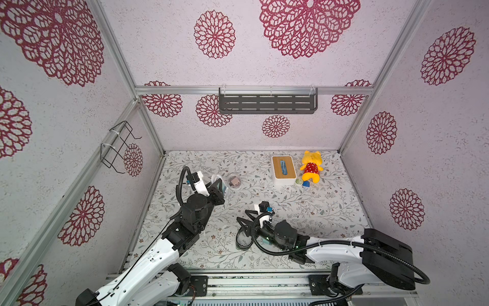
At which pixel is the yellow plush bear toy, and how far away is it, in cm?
(312, 161), 109.0 cm
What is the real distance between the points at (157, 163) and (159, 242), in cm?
83.9
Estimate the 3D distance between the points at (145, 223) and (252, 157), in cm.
69.4
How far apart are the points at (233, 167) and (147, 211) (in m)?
0.524
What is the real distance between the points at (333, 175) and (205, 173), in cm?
76.1
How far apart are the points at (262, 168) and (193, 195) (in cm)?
66.1
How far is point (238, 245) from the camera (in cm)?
83.2
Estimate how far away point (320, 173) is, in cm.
113.0
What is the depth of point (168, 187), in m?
1.068
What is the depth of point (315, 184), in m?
1.078
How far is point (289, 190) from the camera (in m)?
1.054
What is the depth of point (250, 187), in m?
1.065
